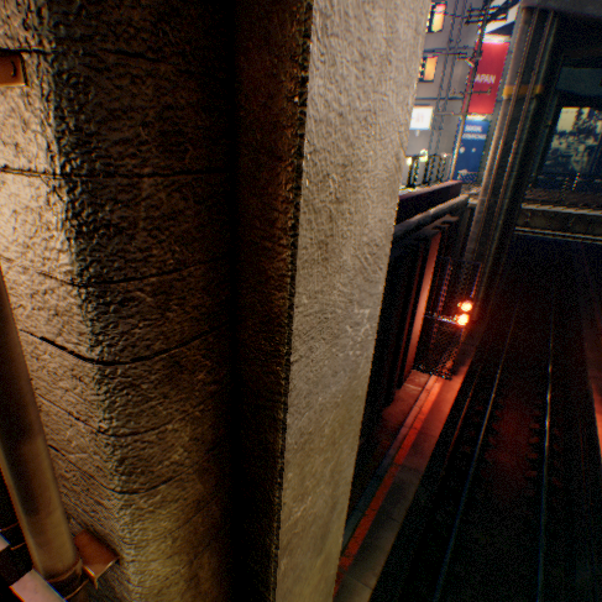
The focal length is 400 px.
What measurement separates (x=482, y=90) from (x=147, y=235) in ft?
115

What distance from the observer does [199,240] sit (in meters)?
1.87

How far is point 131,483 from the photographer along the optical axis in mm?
1971

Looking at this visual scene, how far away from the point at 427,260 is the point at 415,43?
1202 cm

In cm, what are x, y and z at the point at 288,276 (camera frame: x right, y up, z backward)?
(-7, 12, -200)

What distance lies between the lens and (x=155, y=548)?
7.18 ft

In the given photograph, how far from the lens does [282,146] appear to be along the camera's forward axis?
1.82 m

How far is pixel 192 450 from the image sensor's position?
2.18m

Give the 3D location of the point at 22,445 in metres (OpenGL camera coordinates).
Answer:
(-1.24, -0.65, -1.63)

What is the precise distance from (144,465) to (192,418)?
1.12 feet

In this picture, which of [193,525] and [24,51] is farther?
[193,525]

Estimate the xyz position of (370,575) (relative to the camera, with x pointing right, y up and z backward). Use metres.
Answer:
(1.53, -6.12, -8.49)

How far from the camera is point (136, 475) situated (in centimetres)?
196

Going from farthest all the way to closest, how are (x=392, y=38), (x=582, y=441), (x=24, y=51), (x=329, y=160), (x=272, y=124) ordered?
(x=582, y=441), (x=392, y=38), (x=329, y=160), (x=272, y=124), (x=24, y=51)

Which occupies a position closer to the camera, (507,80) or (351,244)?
(351,244)

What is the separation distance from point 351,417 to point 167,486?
73.4 inches

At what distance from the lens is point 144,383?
1.81 m

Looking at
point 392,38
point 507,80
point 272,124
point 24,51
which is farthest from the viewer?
point 507,80

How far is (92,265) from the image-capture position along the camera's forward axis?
155cm

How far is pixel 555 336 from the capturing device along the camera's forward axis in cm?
2463

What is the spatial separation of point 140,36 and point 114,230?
26.6 inches

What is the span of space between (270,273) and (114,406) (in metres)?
1.00

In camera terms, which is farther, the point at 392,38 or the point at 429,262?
the point at 429,262
